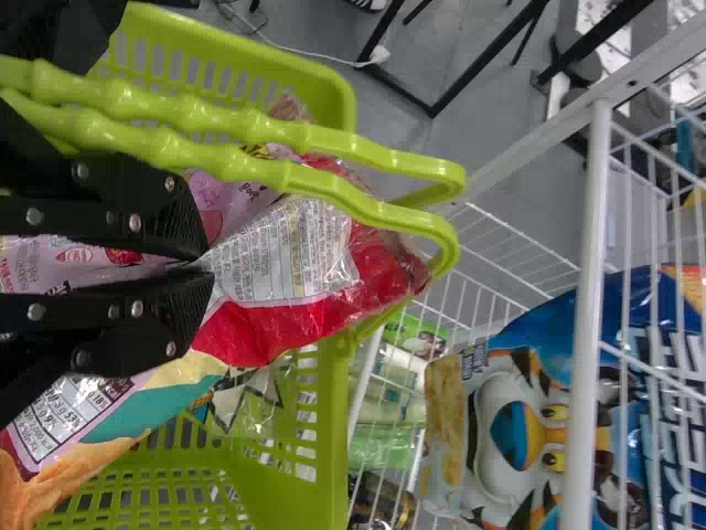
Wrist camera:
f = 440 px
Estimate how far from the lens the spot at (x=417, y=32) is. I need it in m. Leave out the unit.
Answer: 1.762
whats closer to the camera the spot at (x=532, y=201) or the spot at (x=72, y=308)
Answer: spot at (x=72, y=308)
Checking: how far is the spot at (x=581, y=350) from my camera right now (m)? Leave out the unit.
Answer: 0.218
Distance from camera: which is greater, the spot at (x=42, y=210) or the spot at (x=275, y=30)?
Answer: spot at (x=275, y=30)
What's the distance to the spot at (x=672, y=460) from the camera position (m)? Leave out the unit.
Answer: 0.297
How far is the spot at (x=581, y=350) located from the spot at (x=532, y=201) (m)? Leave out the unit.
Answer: 1.641
